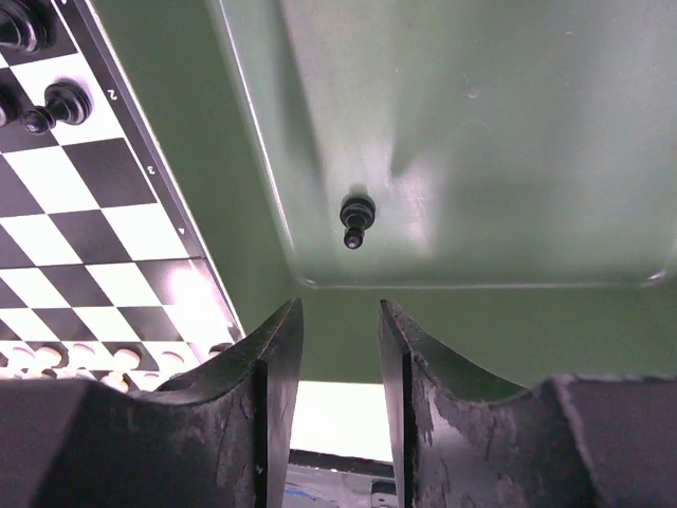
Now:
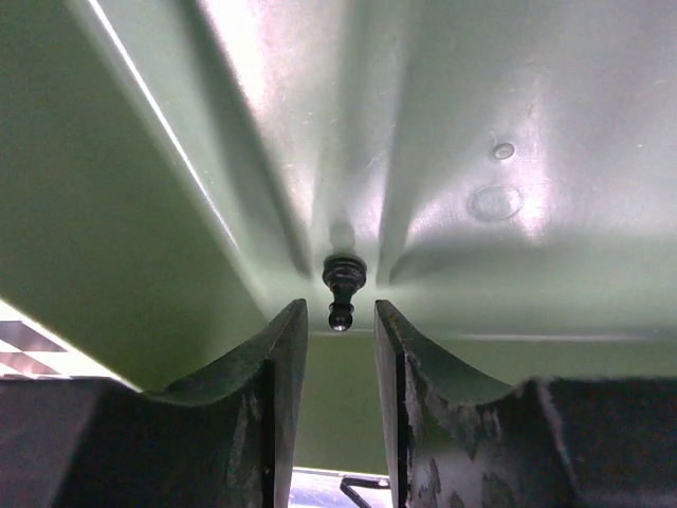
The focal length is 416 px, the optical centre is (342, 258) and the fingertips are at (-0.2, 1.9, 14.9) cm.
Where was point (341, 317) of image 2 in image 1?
[354, 237]
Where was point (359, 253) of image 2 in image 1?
[369, 194]
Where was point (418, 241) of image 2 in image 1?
[416, 184]
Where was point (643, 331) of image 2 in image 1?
[607, 277]
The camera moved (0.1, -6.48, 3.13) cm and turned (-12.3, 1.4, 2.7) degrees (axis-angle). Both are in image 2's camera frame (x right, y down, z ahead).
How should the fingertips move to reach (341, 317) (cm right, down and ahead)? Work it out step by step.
Match in image 1: (354, 237)
Lens distortion: small
Corrected for the turn = (354, 237) rotated by (12.3, -1.4, -2.7) degrees = (341, 145)
Shift in y = 145 - 317 = -172 px
Pixels from centre = 145 - 258 = -113 px
Depth = (focal length * move down - pixels from centre * move ahead) / shift = (416 * (-6.48) - (-113) * 3.13) / (-172) = (-2695.68 - (-353.69)) / (-172) = -2341.99 / (-172) = 13.6 cm
Right of the camera = (x - centre x) * depth / focal length = (341 - 342) * 13.6 / 416 = 0.0 cm
Down from the camera = (y - centre y) * depth / focal length = (317 - 258) * 13.6 / 416 = 1.9 cm
Offset = (right, down, depth) - fingertips = (0.0, 1.9, 13.6) - (-0.2, 1.9, 14.9) = (0.2, 0.0, -1.3) cm
Between the fingers? yes
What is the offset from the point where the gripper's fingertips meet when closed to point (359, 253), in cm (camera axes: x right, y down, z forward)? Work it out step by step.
Match in image 1: (369, 194)
Lens distortion: small
Corrected for the turn = (369, 194) rotated by (12.3, -1.4, -2.7) degrees = (355, 97)
Shift in y = 97 - 253 = -156 px
Pixels from centre = 97 - 258 = -161 px
Depth = (focal length * move down - pixels from centre * move ahead) / shift = (416 * (-6.48) - (-161) * 3.13) / (-156) = (-2695.68 - (-503.93)) / (-156) = -2191.75 / (-156) = 14.0 cm
Right of the camera = (x - centre x) * depth / focal length = (359 - 342) * 14.0 / 416 = 0.6 cm
Down from the camera = (y - centre y) * depth / focal length = (253 - 258) * 14.0 / 416 = -0.2 cm
Offset = (right, down, depth) - fingertips = (0.6, -0.2, 14.0) - (-0.2, 1.9, 14.9) = (0.8, -2.1, -0.9) cm
Between the fingers? no
